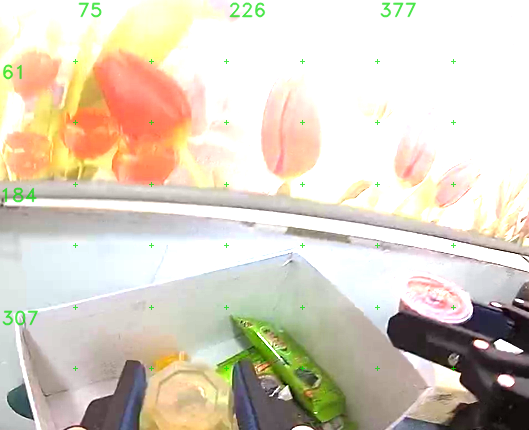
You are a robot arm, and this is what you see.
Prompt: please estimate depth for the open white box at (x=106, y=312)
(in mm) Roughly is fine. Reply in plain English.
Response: 246 mm from the camera.

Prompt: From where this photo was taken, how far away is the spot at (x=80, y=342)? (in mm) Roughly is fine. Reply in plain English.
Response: Maybe 241 mm.

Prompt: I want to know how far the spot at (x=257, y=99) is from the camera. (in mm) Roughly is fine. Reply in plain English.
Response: Roughly 280 mm from the viewpoint.

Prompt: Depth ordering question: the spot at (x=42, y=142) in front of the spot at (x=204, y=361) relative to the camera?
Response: yes

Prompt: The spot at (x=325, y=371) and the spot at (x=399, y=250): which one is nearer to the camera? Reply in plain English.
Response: Should be the spot at (x=325, y=371).

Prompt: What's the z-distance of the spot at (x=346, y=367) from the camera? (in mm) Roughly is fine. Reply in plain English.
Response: Maybe 320 mm.

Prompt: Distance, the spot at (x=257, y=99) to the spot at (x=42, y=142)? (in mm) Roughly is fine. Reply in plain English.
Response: About 183 mm apart.

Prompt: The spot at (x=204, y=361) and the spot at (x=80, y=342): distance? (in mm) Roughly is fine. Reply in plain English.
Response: The distance is about 143 mm.

